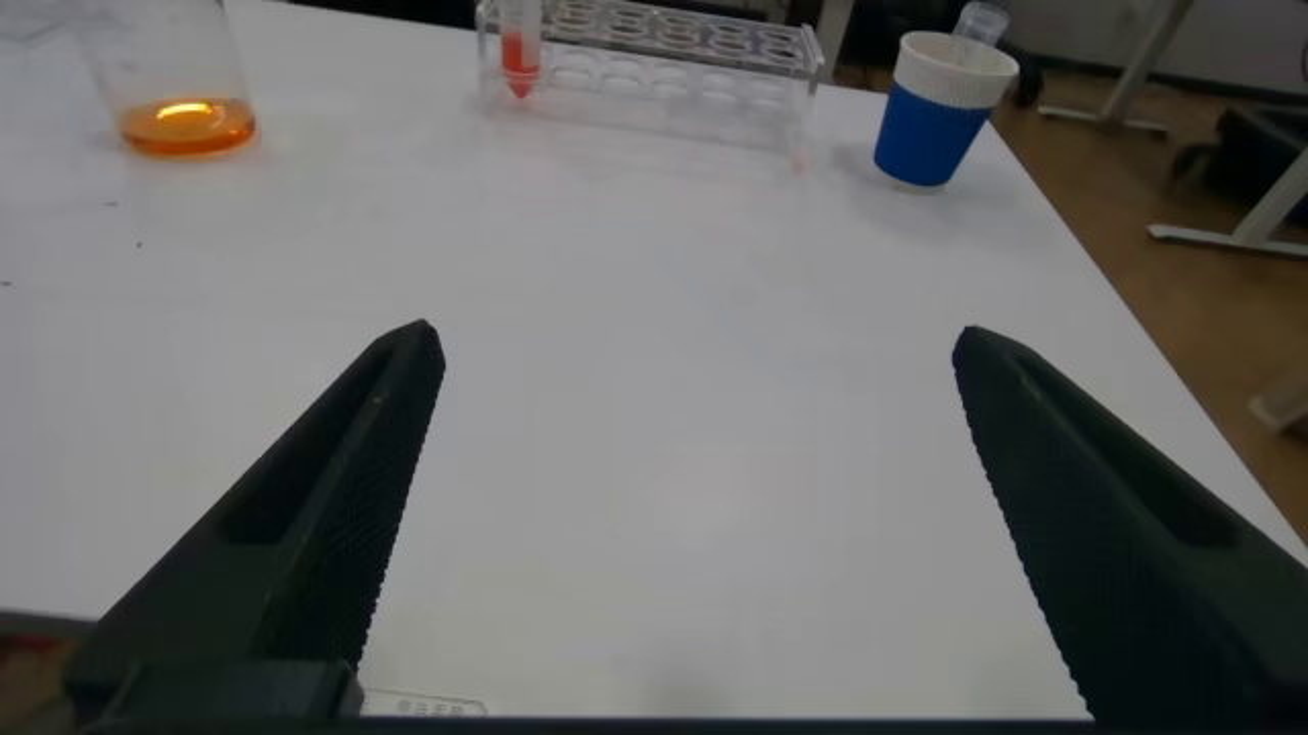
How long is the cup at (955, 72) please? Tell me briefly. Roughly 10.1 cm at its longest.
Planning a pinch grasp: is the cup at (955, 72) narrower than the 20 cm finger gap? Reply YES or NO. YES
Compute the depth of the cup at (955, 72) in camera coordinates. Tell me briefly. The depth is 41.6 cm.
